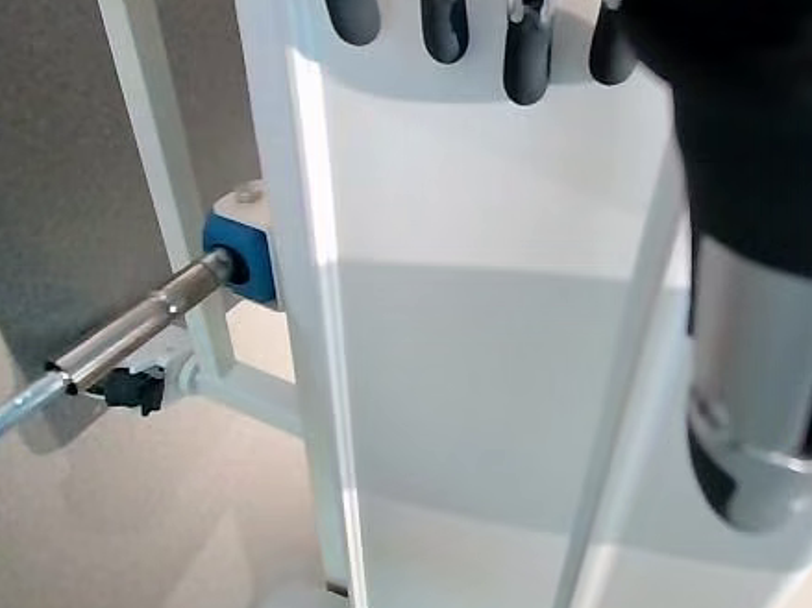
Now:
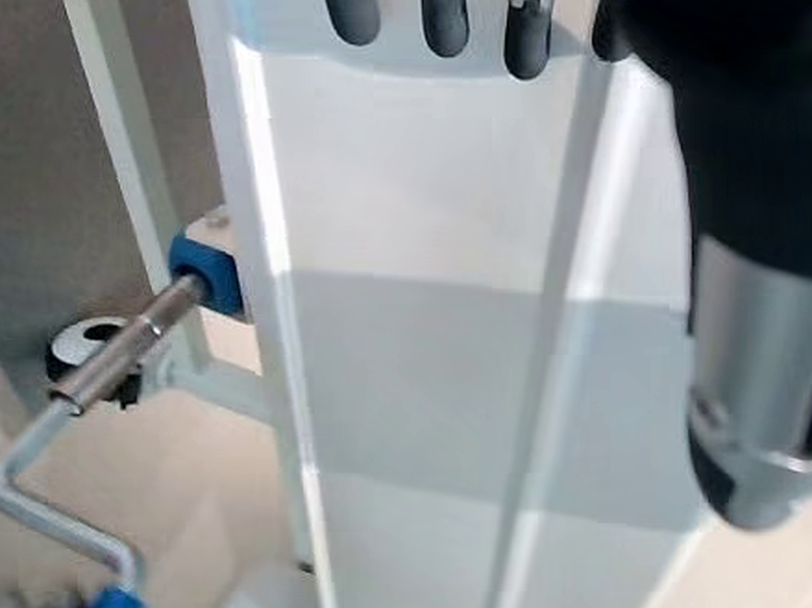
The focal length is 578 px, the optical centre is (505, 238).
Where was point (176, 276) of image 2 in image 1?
[201, 255]
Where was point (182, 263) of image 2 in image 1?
[209, 242]
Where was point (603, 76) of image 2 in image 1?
out of view
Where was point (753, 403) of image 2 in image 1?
on the gripper
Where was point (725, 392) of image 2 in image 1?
on the gripper
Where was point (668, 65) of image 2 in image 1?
on the gripper
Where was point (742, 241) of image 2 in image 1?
on the gripper
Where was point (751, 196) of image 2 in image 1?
on the gripper
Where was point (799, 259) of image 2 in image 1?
on the gripper
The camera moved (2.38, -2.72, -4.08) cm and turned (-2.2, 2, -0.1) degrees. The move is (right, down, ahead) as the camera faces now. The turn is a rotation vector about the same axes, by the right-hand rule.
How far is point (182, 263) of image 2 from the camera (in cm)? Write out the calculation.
Match in image 1: (209, 242)
Lens distortion: small
Without the rotation = (209, 242) rotated by (2.2, -2, 0.1) degrees = (183, 219)
Disparity in y = 219 - 263 = -44 px
Pixels from centre = 219 - 238 = -19 px
Depth = (focal length * move down - pixels from centre * move ahead) / disparity = (578 * (-2.72) - (-19) * (-4.08)) / (-44) = (-1572.16 - 77.52) / (-44) = -1649.68 / (-44) = 37.5 cm
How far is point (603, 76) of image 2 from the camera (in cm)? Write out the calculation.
Match in image 1: out of view, so can't triangulate
Depth by eye ~ 16.7 cm
